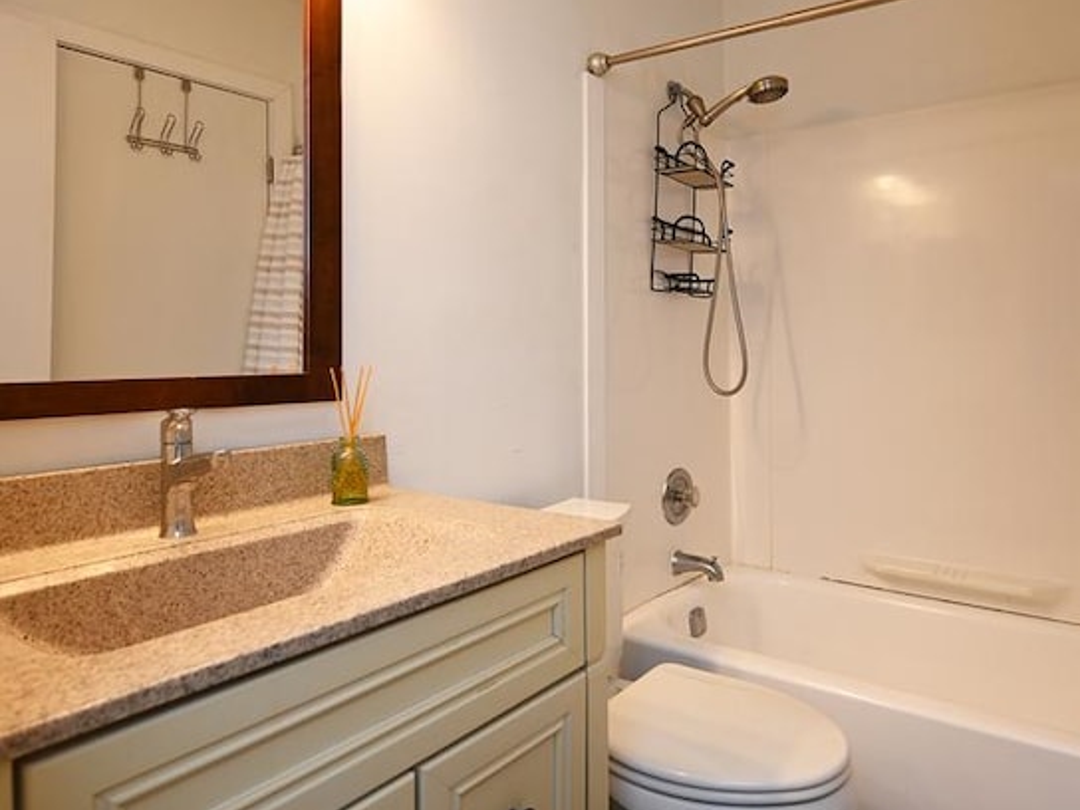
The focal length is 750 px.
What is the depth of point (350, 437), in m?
1.24
